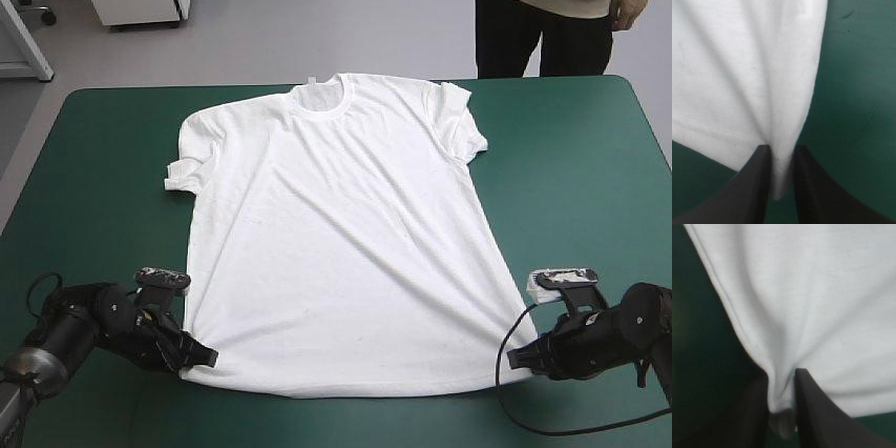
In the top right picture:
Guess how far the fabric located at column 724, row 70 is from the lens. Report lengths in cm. The camera is 16.4 cm from the fabric located at column 724, row 70.
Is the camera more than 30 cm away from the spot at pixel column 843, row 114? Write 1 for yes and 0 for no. 0
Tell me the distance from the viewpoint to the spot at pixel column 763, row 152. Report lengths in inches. It's roughly 4.3 in from the lens.
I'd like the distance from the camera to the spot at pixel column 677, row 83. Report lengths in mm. That's 177 mm.
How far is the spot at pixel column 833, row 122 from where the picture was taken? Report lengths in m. Approximately 0.161 m.
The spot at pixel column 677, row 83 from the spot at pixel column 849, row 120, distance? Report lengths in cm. Approximately 13.2 cm.
